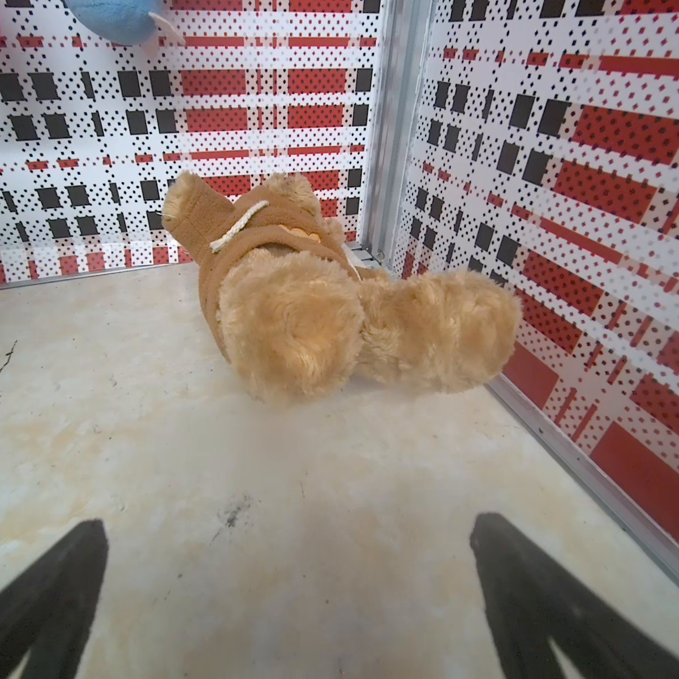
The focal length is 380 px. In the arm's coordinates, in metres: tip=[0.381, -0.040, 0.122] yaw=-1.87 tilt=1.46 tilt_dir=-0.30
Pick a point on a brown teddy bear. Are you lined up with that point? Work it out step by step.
Brown teddy bear: pixel (326, 293)
Spot straight below the gripper: below the picture
Error right in the picture: about 0.017 m
Error up in the picture: about 0.095 m
Picture right, in the arm's axes = (cos(yaw), sin(yaw)) = (cos(-1.87), sin(-1.87)) = (-0.295, -0.956)
Picture up, in the arm's axes = (-sin(yaw), cos(yaw)) = (0.956, -0.295)
Move = error right * picture right + error up * picture up = 0.017 * (-0.295, -0.956) + 0.095 * (0.956, -0.295) = (0.086, -0.044) m
Target = tip + move = (0.381, -0.040) + (0.086, -0.044) = (0.467, -0.084) m
Distance to move = sqrt(0.086^2 + (-0.044)^2) = 0.097 m
Lined up (within 0.02 m)? 0.097 >= 0.02, so no
